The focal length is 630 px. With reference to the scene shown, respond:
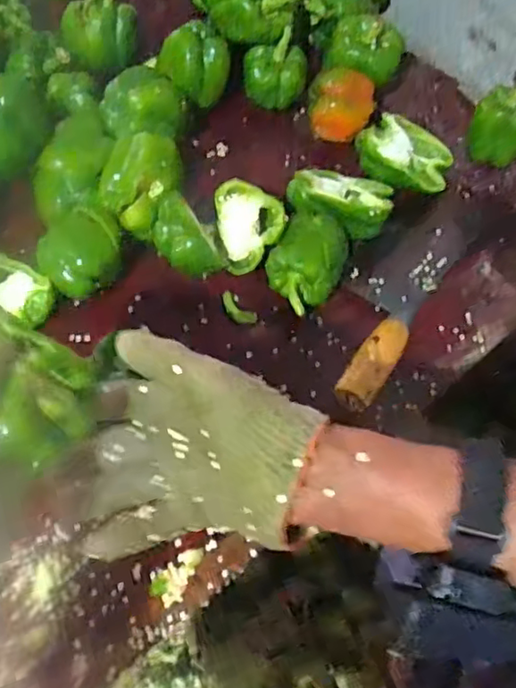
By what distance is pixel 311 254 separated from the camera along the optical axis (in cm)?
52.3

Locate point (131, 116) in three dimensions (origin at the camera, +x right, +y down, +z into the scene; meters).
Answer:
(-0.112, -0.202, 0.564)

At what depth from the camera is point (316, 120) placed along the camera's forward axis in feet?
2.038

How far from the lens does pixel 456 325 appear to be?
559 millimetres

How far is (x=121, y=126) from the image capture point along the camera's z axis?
57.0 centimetres

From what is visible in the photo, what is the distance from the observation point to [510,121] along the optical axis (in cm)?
58.6

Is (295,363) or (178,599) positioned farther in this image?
(295,363)

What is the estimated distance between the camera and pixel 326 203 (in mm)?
554

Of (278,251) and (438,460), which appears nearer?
(438,460)

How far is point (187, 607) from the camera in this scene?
45.0 cm

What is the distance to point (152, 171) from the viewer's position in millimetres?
538

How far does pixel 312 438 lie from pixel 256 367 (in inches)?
9.27

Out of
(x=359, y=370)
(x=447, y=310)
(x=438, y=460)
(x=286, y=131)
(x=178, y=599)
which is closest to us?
(x=438, y=460)

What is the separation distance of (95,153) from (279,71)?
0.635ft

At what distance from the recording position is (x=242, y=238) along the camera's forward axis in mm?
550

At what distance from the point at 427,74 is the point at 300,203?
23.7cm

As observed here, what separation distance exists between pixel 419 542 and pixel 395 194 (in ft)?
1.165

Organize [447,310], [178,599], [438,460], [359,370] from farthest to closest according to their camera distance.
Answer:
[447,310] → [359,370] → [178,599] → [438,460]

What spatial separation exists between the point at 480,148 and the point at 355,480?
1.376 ft

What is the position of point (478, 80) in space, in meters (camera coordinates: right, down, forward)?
(0.228, -0.272, 0.673)

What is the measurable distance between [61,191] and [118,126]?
80 mm

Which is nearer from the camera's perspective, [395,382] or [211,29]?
[395,382]

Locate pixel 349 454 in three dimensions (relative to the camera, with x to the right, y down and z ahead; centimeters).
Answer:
(4.6, 5.6, 32.2)
